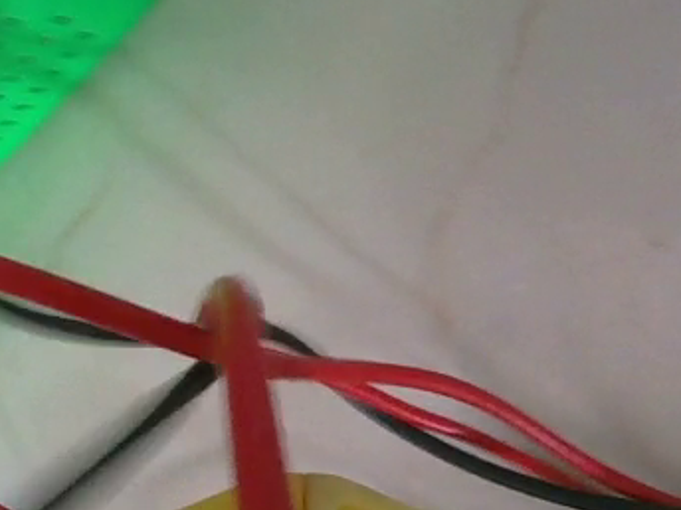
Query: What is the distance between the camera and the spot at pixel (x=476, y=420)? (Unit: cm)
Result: Around 15.4 cm.
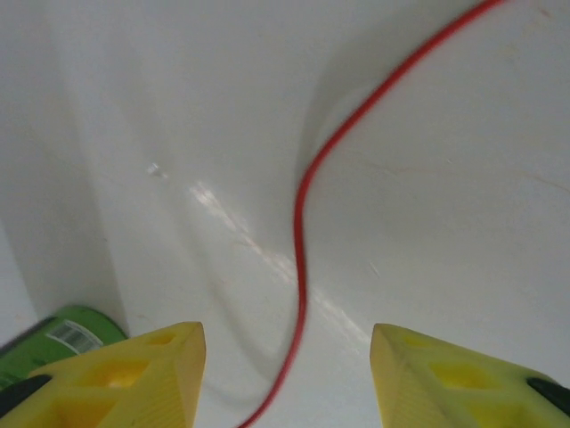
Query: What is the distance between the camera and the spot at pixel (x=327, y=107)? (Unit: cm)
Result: Around 11.3 cm.
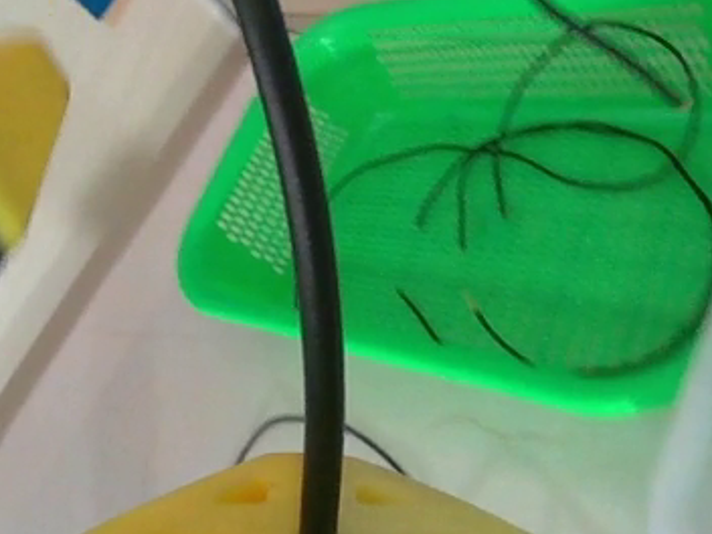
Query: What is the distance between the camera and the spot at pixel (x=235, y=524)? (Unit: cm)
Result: Around 7.5 cm.
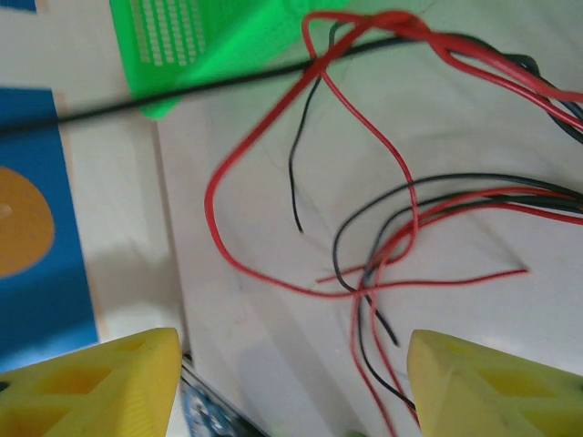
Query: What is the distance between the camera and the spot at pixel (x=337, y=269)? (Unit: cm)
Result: Around 29.5 cm.
